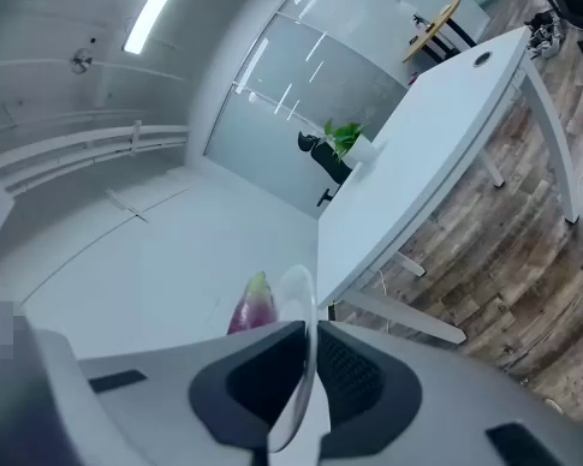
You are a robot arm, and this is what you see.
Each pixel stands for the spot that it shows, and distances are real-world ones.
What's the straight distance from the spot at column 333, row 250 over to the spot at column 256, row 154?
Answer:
roughly 2.26 metres
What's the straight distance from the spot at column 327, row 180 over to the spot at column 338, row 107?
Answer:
roughly 0.97 metres
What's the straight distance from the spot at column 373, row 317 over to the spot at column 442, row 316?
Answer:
roughly 0.59 metres
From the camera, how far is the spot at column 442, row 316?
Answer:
roughly 0.70 metres
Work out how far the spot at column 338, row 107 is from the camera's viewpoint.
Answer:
roughly 1.97 metres
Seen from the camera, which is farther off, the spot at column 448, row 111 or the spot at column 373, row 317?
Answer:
the spot at column 373, row 317
